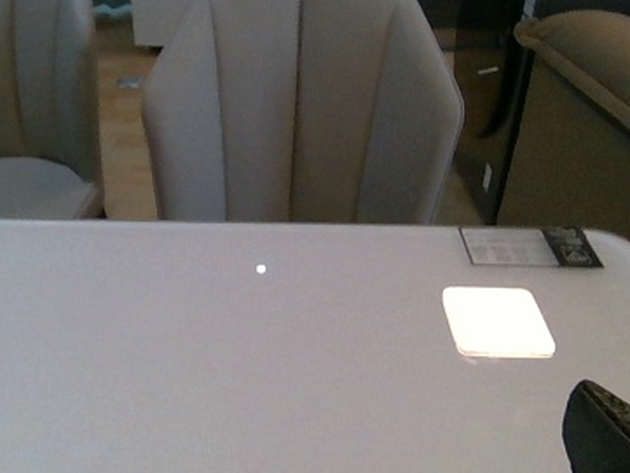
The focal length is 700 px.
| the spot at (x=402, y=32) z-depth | 1018 millimetres. |
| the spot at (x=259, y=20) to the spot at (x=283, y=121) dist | 152 millimetres. |
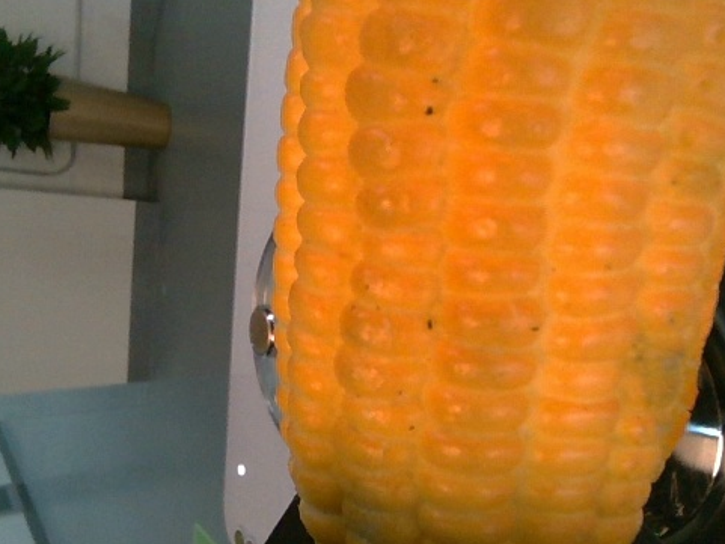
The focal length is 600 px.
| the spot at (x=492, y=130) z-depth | 53 millimetres. |
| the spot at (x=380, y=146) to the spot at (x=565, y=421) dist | 31 millimetres. |
